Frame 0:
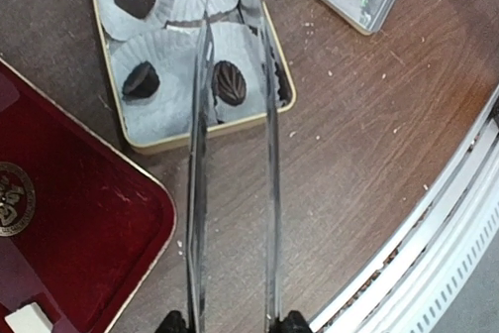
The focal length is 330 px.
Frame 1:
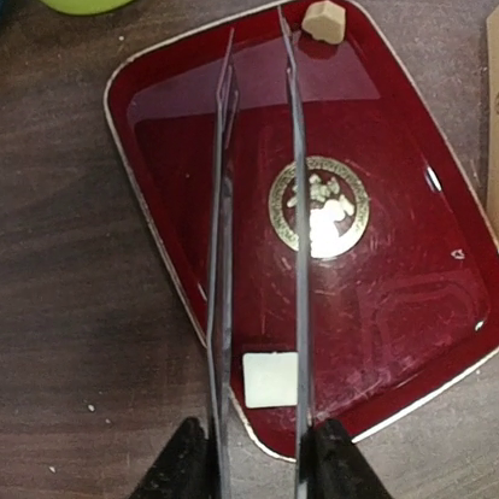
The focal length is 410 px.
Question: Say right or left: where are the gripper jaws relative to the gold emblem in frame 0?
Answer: right

